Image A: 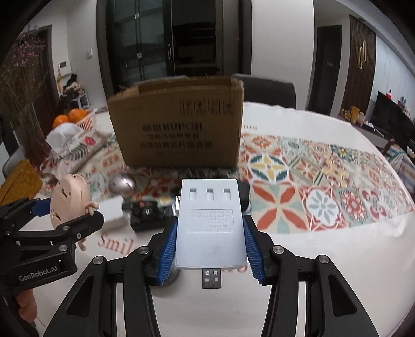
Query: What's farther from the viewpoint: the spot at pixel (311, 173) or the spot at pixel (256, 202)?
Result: Probably the spot at pixel (311, 173).
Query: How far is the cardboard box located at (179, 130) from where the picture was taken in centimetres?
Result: About 24.5 cm from the camera.
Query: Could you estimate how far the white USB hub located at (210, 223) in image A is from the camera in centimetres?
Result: It's about 10.7 cm away.
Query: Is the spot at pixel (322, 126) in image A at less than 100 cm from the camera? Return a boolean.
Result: true
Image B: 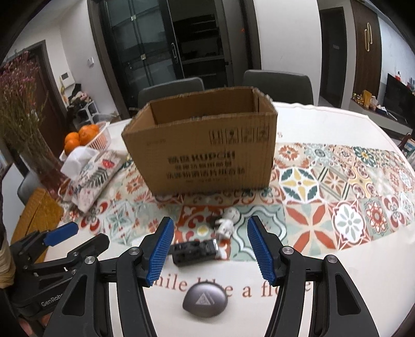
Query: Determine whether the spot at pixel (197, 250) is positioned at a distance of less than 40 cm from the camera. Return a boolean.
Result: true
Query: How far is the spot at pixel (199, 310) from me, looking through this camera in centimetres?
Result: 14.5 cm or so.
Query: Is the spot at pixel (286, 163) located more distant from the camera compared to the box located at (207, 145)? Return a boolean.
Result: true
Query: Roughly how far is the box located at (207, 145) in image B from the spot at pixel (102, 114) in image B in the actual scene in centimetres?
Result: Around 182.5 cm.
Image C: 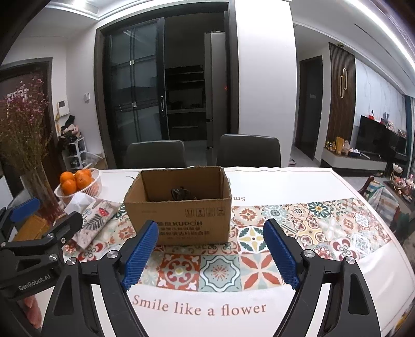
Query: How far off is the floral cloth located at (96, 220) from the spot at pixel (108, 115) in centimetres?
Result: 163.3 cm or so.
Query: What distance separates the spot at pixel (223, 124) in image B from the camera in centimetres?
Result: It's roughly 19.3 cm from the lens.
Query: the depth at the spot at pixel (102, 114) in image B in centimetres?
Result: Its depth is about 140.2 cm.
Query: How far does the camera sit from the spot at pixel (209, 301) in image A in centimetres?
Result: I'd say 14.0 cm.
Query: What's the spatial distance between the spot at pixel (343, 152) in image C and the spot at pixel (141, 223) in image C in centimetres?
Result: They're about 286.8 cm apart.
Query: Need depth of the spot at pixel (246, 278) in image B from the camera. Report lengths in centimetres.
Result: The camera is 18.7 cm from the spot at pixel (246, 278) in image B.
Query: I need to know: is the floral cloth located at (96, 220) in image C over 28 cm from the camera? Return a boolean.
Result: true
